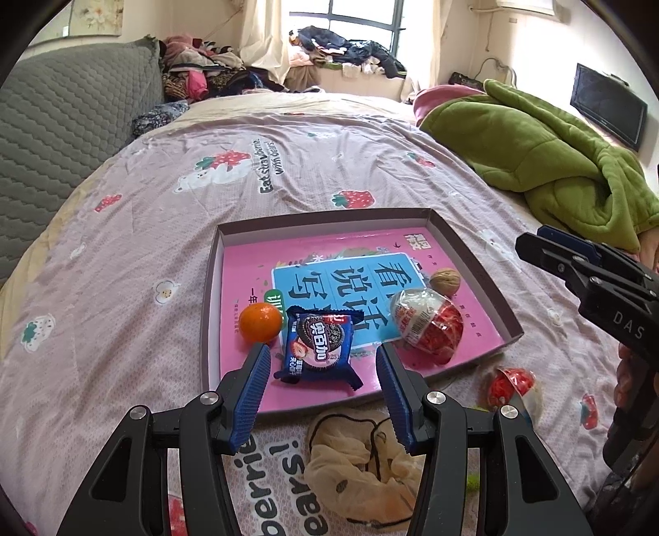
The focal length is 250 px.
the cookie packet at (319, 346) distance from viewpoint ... 19.5 cm
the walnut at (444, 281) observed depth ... 25.4 cm
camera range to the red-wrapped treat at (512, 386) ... 15.3 cm
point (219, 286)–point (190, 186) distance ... 25.8 cm
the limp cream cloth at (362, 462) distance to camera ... 13.2 cm
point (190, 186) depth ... 38.9 cm
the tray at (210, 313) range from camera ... 21.7 cm
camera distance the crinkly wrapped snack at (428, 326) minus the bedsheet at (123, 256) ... -7.9 cm
